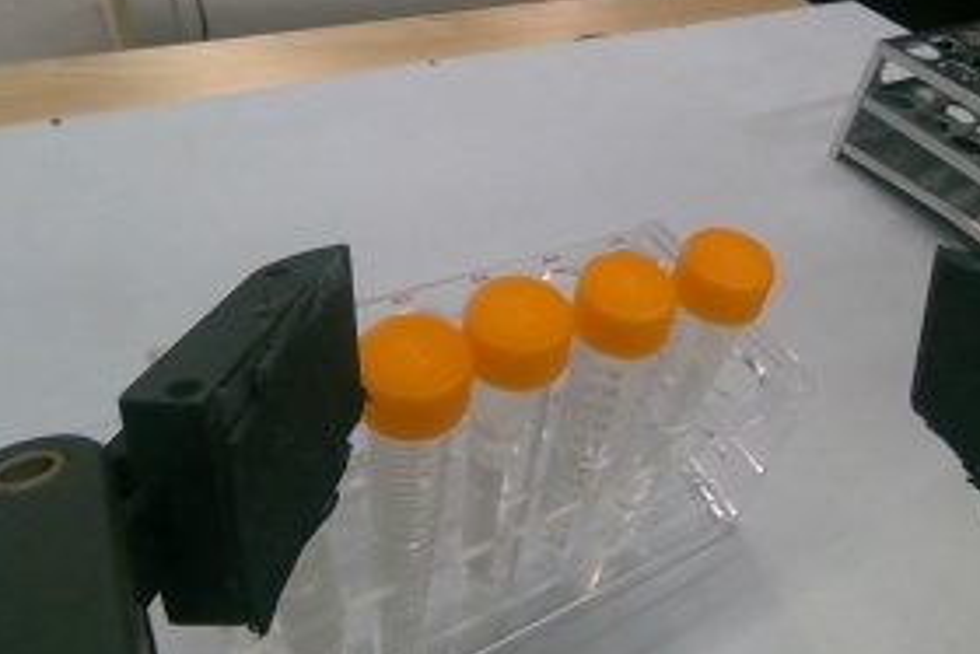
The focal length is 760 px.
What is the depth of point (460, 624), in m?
0.211
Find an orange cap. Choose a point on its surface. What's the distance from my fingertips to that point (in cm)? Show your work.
Where the fingertips would meet: pixel (627, 293), depth ≈ 11.2 cm
Orange cap: pixel (414, 344), depth ≈ 13.1 cm
Ahead = object depth − fingertip depth = 13.1 − 11.2 = 1.9 cm
Right of the fingertips ≈ -3.5 cm
Down from the fingertips ≈ 0.9 cm
Distance = √(ahead² + right² + down²) = √(1.9² + (-3.5)² + 0.9²) = 4.1 cm
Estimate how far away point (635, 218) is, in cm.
37.5
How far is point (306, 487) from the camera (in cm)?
8.0
